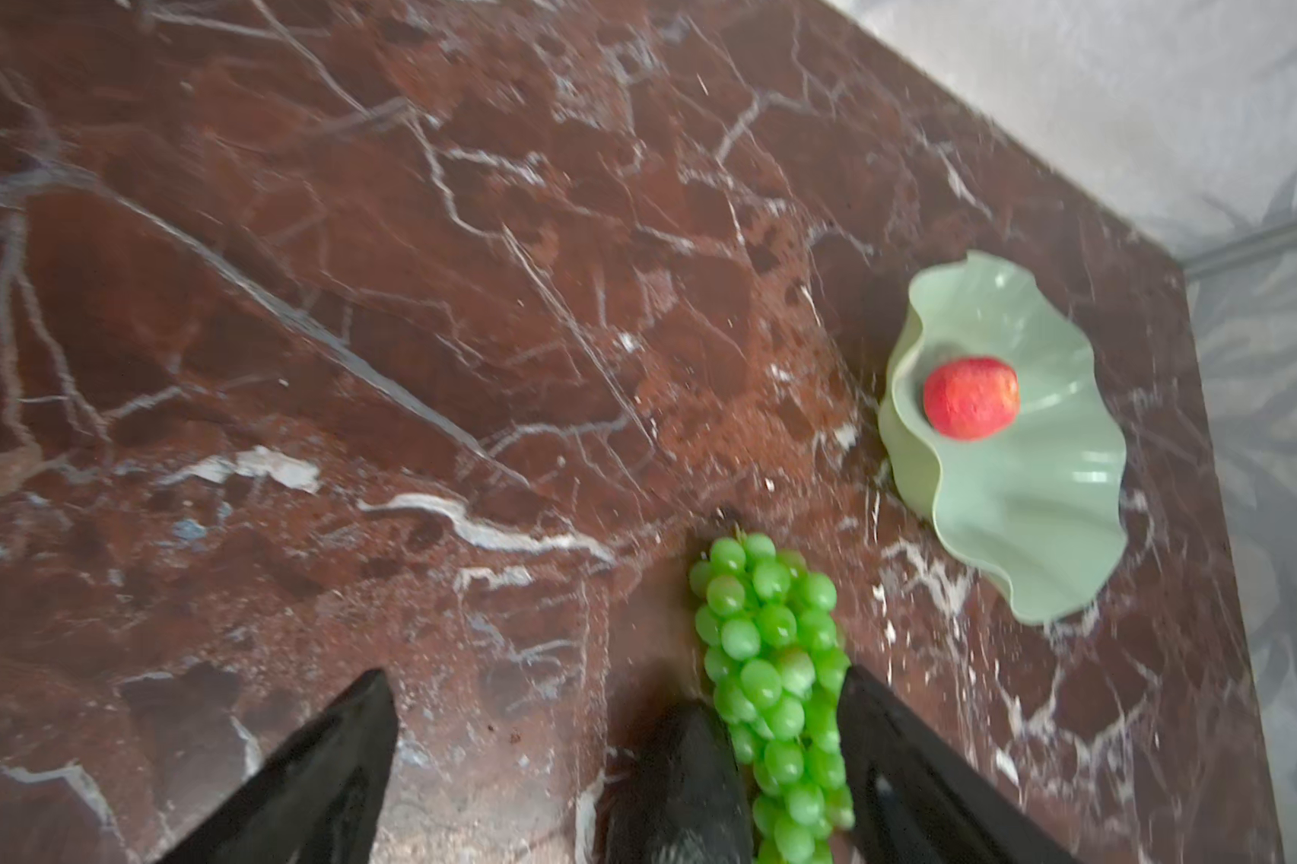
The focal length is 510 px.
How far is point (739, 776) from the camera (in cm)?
22.9
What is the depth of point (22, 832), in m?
0.171
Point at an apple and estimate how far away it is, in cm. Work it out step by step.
Position in the image: (970, 390)
Edge pixels: (966, 358), (976, 440)
Apparent size = √((976 − 966)² + (440 − 358)²) = 83 px
True size ≈ 5.6 cm
Depth = focal length × true size ÷ apparent size = 510 × 5.6 ÷ 83 = 34.4 cm
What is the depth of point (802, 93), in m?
0.417
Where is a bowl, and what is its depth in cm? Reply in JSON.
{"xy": [1015, 494], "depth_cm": 39.4}
